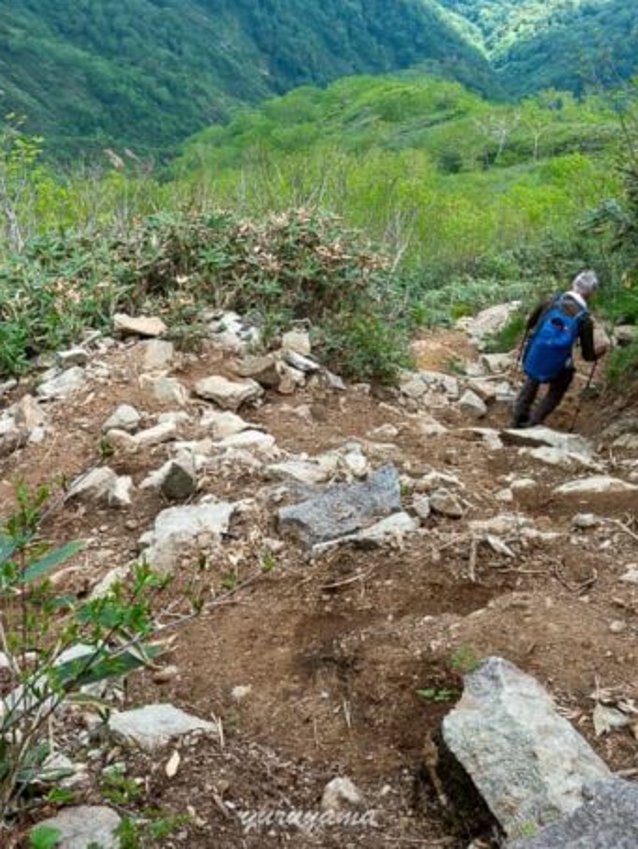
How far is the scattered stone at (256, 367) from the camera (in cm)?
668.4
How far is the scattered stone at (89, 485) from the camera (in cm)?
480.1
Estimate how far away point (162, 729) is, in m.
2.770
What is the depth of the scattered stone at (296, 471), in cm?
481.6
